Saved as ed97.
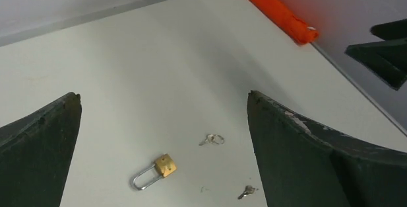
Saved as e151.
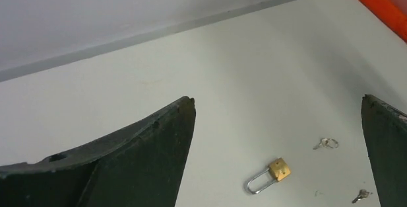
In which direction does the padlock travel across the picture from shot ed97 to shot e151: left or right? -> Right
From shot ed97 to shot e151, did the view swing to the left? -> Yes
